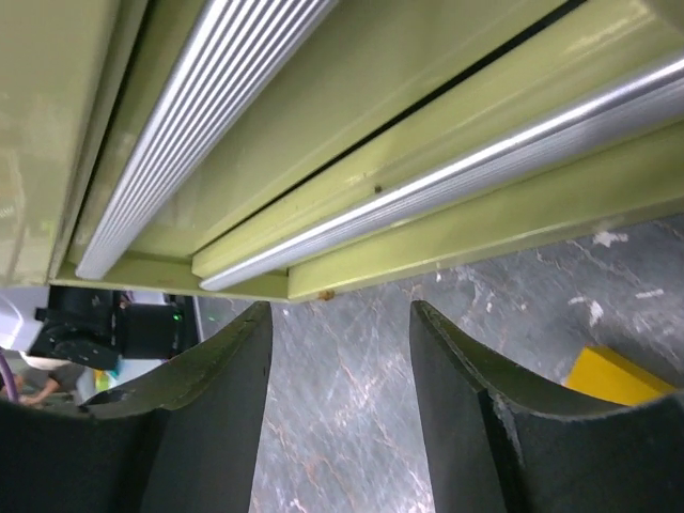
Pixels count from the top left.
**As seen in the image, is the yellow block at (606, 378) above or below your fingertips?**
below

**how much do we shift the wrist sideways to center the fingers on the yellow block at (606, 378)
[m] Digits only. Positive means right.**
0.077

